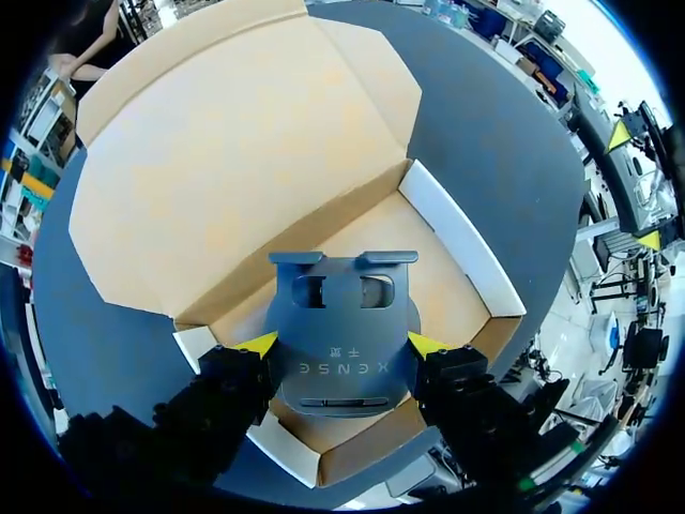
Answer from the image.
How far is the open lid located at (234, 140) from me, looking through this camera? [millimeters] About 99 millimeters
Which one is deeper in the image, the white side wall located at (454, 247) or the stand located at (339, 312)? The white side wall
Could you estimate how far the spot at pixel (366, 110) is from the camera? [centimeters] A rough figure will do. About 12 centimeters
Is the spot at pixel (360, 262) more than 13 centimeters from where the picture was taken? No
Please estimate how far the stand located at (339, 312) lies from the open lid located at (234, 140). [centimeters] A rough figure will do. About 10 centimeters
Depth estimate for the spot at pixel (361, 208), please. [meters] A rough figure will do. About 0.16 meters
